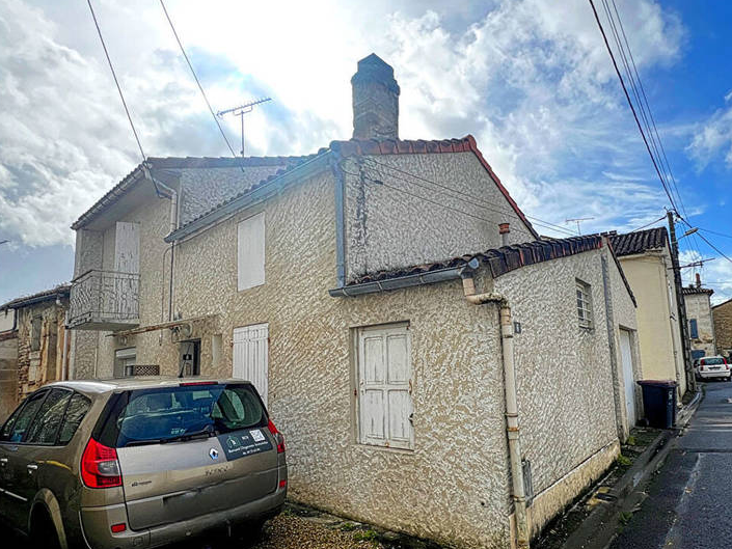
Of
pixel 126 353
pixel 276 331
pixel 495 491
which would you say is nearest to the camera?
pixel 495 491

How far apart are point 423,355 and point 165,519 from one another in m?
2.66

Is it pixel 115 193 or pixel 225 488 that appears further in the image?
pixel 115 193

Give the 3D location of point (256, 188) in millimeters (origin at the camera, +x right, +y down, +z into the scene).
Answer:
(-1628, -1299, 7328)

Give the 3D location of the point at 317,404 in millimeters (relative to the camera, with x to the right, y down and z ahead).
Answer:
(-601, 1715, 5784)

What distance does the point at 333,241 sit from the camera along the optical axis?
234 inches

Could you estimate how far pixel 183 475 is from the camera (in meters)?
3.74

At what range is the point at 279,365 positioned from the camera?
647 cm

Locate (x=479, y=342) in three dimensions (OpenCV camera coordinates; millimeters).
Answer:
(1115, 674, 4146)

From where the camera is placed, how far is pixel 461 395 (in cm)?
421

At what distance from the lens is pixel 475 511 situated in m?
3.97

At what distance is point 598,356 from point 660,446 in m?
3.02

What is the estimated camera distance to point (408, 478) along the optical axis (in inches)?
179

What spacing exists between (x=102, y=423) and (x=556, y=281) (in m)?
5.24

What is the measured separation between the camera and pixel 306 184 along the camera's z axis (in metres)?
6.61

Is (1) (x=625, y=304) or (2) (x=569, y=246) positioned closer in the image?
(2) (x=569, y=246)

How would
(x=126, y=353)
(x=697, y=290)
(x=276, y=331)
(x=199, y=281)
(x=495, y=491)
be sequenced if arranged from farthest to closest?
(x=697, y=290), (x=126, y=353), (x=199, y=281), (x=276, y=331), (x=495, y=491)

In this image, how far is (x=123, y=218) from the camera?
12851 mm

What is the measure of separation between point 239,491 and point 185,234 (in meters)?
6.37

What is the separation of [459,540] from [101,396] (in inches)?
137

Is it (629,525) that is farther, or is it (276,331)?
(276,331)

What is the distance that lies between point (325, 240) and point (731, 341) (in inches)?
1871

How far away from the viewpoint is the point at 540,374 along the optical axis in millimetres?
4818
